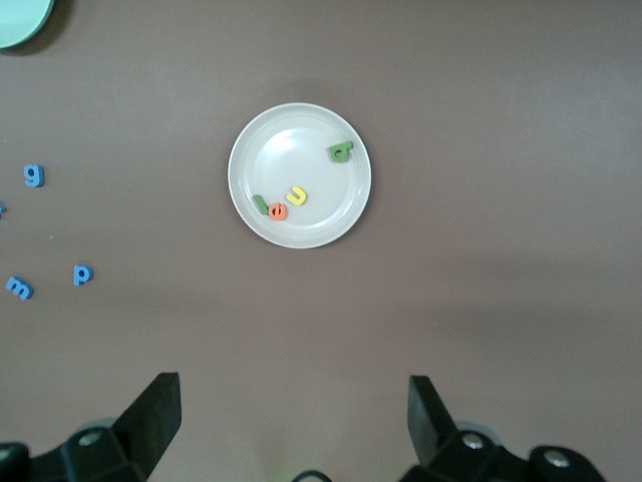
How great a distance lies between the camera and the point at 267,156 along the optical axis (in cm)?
55.2

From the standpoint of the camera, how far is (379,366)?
60.7cm

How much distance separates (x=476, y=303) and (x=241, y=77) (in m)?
0.47

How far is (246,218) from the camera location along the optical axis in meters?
0.55

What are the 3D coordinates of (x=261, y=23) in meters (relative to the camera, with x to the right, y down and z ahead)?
(-0.084, -0.297, 0.522)

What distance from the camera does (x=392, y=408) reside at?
0.62 m

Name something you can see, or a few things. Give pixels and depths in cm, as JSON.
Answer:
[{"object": "beige plate", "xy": [301, 141], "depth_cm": 54.5}]

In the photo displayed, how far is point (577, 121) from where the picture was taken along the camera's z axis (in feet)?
1.70

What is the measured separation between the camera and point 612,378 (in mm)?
578

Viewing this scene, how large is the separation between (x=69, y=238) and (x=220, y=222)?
9.73 inches

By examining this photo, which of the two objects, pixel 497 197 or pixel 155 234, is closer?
pixel 497 197

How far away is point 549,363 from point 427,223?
285mm

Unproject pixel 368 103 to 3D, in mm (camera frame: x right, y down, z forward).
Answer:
(62, -191, 533)

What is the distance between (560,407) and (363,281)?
0.36 meters

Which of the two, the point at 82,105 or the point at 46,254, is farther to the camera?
the point at 46,254

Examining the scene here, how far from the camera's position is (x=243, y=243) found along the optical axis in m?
0.59

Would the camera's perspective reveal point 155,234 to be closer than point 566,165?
No

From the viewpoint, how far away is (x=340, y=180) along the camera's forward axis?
552 millimetres
